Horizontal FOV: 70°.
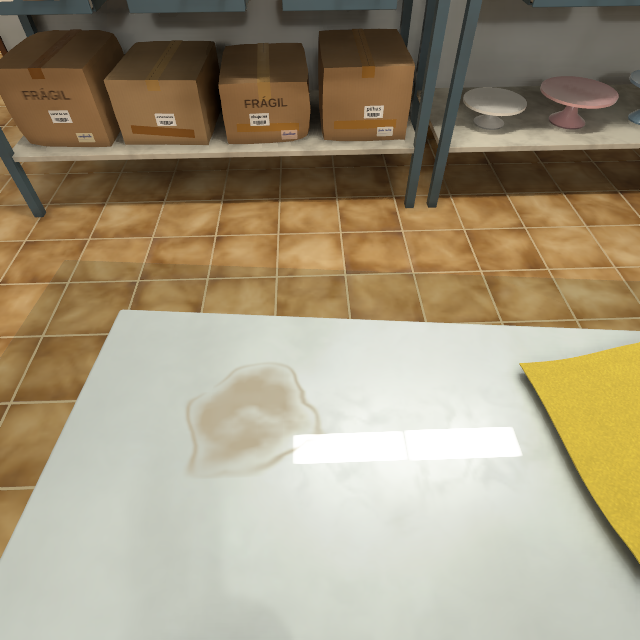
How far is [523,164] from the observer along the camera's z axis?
2.118 metres

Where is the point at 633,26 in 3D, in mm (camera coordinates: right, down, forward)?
(1350, -1264, 1949)

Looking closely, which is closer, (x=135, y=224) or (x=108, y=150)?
(x=108, y=150)

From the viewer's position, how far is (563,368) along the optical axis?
392 mm

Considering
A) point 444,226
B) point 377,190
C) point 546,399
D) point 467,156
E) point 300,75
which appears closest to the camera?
point 546,399

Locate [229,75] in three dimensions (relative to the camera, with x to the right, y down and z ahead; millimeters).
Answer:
(-321, -867, 1604)

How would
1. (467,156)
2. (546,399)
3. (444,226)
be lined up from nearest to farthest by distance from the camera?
(546,399) → (444,226) → (467,156)

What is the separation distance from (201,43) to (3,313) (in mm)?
1250

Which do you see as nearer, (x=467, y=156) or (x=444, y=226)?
(x=444, y=226)

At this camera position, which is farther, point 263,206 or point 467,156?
point 467,156

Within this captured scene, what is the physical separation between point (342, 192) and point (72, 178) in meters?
1.225

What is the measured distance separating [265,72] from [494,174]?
1106 mm

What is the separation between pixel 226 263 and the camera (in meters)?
1.661

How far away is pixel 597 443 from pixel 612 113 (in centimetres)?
207.5

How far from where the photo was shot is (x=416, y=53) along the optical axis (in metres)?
1.996

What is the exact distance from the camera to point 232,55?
173.5 cm

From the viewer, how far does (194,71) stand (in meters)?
1.593

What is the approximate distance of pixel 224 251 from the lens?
1.707m

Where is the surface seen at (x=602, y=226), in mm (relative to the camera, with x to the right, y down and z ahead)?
(1125, -372, 1802)

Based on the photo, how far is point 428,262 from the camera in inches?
65.41

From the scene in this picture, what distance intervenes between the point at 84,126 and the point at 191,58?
46.5 centimetres

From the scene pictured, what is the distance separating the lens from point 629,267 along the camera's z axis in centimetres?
164.1

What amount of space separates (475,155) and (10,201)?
6.895ft
